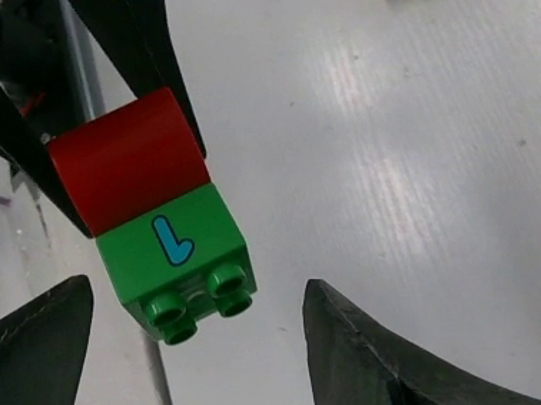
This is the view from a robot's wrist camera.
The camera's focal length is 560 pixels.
gripper opening for the small green brick near (178, 261) (cm)	3.1
estimated depth of the small green brick near (178, 261) (cm)	12.8
